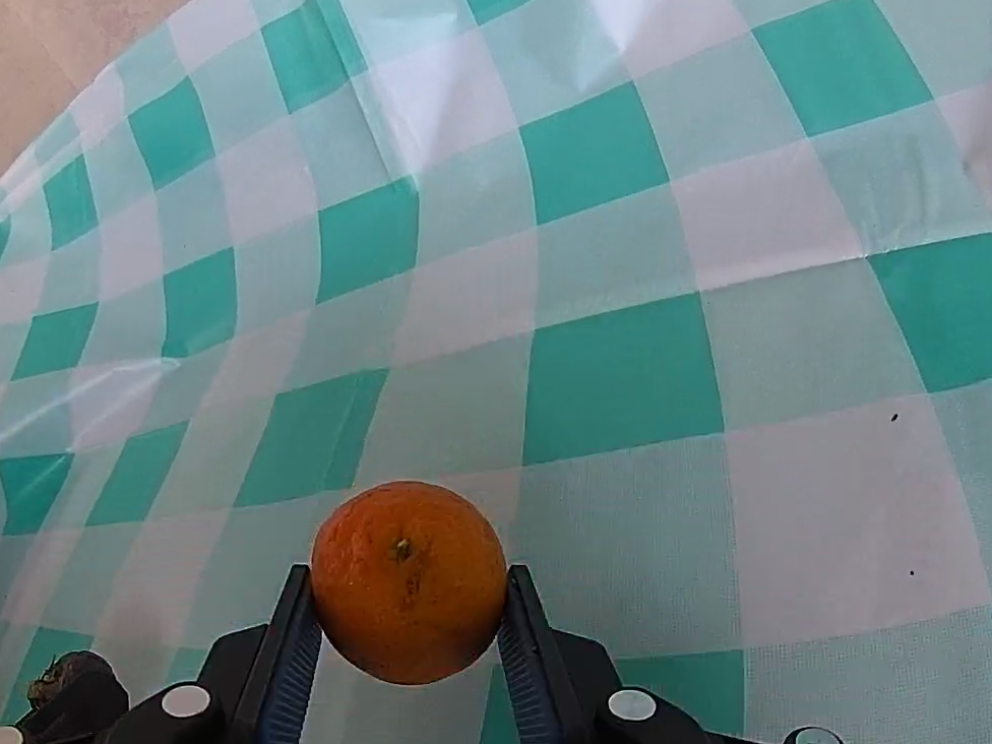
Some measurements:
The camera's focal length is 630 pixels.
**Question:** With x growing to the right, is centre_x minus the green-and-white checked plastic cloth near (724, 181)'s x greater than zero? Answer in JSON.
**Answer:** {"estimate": "no"}

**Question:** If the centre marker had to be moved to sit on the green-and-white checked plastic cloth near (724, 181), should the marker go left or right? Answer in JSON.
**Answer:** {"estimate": "right"}

